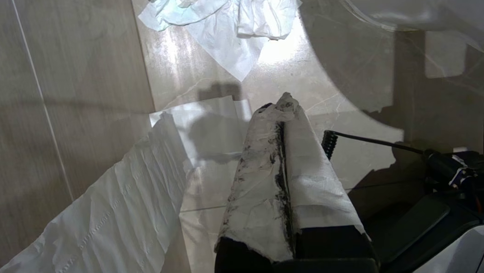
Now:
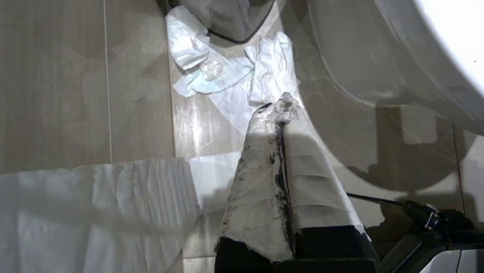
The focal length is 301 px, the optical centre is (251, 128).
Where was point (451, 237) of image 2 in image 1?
[480, 200]
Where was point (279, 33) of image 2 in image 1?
out of view
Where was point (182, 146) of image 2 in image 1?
[161, 93]
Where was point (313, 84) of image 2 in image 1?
[318, 4]
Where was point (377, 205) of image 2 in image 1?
[388, 147]
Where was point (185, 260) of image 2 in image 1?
[182, 214]
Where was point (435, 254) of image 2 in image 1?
[466, 229]
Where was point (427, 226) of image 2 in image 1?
[451, 183]
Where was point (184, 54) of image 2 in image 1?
out of view
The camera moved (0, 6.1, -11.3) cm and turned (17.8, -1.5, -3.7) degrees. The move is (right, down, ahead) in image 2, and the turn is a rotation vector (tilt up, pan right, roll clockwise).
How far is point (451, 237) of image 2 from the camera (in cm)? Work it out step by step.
In image 1: (480, 200)
Lens distortion: small
Without the rotation = (480, 200) rotated by (-17.8, 1.5, 3.7) degrees = (519, 333)
Parallax in y = 333 - 237 = 96 px
Pixels from centre = 333 - 128 = 205 px
Depth = (focal length * move down - pixels from centre * move ahead) / parallax = (301 * 6.1 - 205 * (-11.3)) / 96 = (1836.1 - (-2316.5)) / 96 = 4152.6 / 96 = 43.3 cm
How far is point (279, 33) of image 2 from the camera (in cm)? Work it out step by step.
In image 1: out of view, so can't triangulate
Depth by eye: about 67.6 cm
